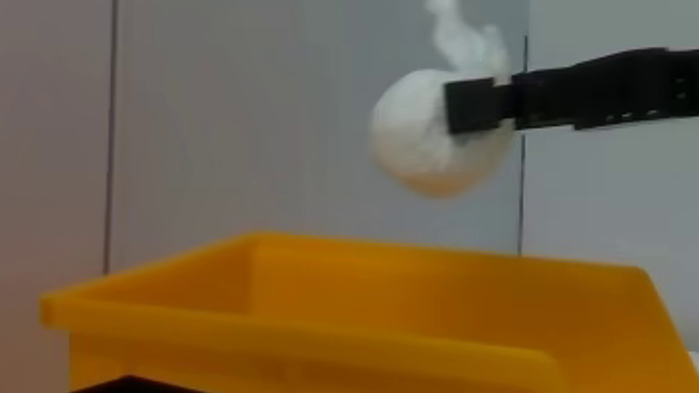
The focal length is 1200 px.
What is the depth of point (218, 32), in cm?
60.5
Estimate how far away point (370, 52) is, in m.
0.724
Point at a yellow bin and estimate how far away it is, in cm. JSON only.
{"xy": [435, 368], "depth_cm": 37.4}
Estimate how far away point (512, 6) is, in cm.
88.9
